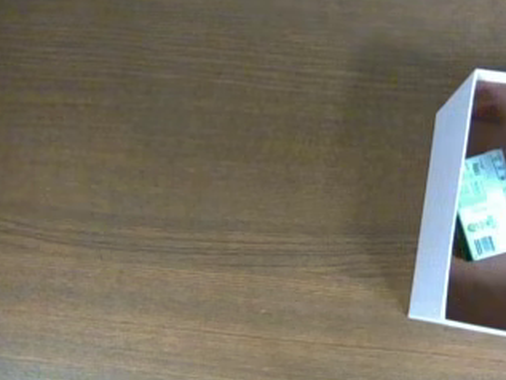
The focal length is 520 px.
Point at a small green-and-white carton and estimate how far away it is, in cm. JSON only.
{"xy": [495, 208], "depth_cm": 43.3}
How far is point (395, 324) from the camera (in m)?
0.458
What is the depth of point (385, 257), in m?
0.465
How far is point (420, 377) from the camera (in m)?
0.452
